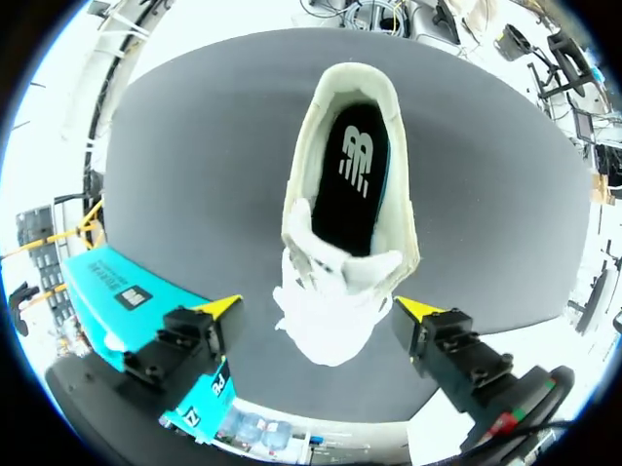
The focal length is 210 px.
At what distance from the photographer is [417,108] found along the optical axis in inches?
6.98

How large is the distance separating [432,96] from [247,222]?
0.272 m

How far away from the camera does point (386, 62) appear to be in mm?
169

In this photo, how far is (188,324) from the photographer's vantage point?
63mm

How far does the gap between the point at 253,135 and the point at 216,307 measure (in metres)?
0.198

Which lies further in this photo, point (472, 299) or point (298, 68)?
point (472, 299)

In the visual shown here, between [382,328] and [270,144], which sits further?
[382,328]

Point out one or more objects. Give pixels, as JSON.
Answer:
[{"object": "black insole", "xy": [354, 184]}]

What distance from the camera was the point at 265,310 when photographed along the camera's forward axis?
0.260 m

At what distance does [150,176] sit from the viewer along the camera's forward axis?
252 mm

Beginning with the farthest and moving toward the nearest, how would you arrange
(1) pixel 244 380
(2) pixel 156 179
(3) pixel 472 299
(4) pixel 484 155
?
(1) pixel 244 380
(2) pixel 156 179
(3) pixel 472 299
(4) pixel 484 155

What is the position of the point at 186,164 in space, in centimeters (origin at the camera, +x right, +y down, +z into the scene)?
(-17.3, -9.4, 23.5)

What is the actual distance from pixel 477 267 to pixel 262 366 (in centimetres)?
36.2

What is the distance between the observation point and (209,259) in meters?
0.258

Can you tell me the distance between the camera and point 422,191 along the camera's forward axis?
197mm

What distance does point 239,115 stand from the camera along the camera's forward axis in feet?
0.692

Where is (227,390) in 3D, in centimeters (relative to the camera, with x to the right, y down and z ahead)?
(-17.0, 31.9, 29.8)

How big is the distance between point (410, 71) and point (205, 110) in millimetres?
270
